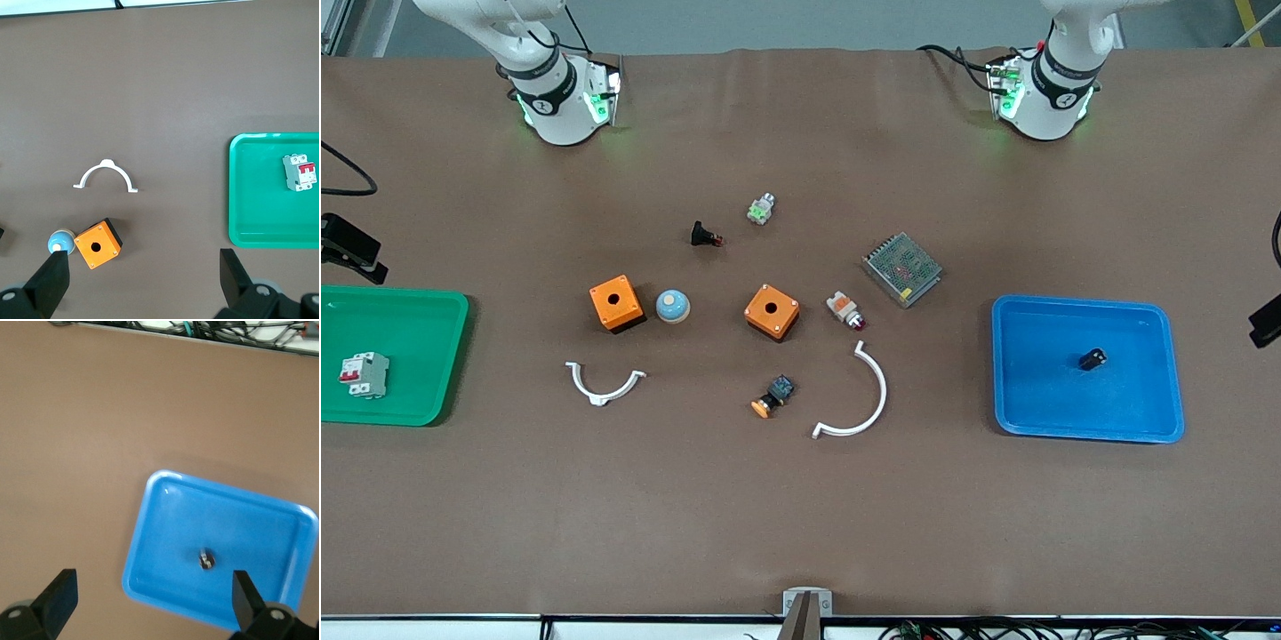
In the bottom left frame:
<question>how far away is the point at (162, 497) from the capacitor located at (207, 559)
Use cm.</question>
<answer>14.9cm</answer>
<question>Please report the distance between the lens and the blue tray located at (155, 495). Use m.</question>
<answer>0.534m</answer>
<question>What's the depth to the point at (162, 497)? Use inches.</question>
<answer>21.4in</answer>
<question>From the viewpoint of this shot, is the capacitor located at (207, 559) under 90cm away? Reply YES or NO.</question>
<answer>YES</answer>
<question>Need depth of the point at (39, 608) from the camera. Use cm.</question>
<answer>11.5cm</answer>
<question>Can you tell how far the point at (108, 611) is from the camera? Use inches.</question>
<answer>21.9in</answer>
